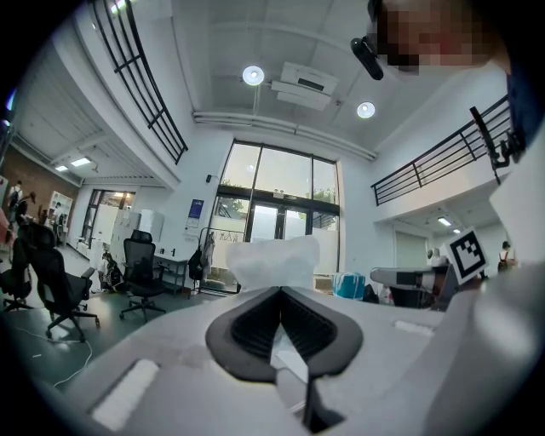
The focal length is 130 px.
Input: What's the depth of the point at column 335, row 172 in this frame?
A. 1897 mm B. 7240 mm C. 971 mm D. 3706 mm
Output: D
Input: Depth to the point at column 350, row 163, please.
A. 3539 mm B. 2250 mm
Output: A
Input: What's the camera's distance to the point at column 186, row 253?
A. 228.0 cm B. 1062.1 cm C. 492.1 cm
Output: A
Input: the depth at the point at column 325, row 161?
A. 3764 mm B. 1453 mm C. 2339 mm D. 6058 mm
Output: A
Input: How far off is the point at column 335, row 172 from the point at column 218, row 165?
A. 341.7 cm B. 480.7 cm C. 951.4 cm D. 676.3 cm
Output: A
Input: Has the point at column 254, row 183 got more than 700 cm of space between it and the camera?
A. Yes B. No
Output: B
